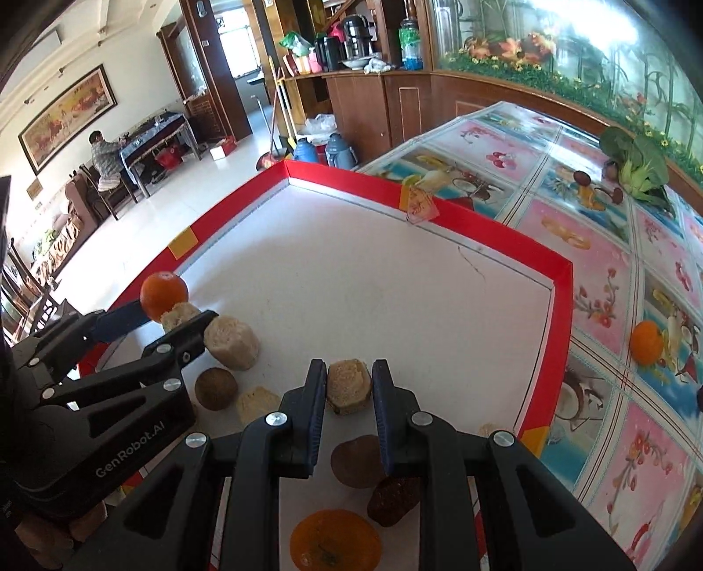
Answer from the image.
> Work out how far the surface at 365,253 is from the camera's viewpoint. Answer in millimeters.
approx. 181 millimeters
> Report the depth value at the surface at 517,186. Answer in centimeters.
approx. 22.5 centimeters
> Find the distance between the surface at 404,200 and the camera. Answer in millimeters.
approx. 187 millimeters
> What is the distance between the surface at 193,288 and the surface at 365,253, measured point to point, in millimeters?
approx. 131 millimeters
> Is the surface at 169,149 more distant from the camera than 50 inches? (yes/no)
yes
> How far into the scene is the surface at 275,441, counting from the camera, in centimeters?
approx. 7.0 centimeters
